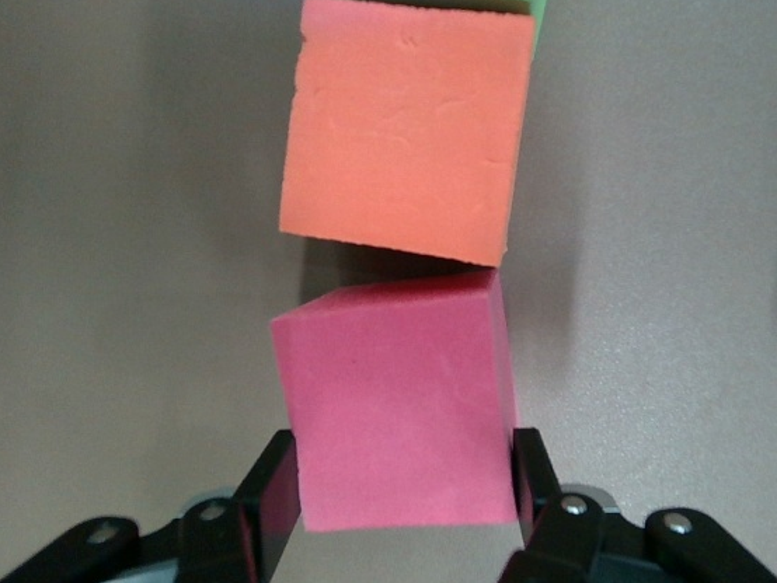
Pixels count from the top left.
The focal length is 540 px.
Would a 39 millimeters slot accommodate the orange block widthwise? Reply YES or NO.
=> NO
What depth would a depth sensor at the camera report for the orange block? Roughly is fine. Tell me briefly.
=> Approximately 135 millimeters.
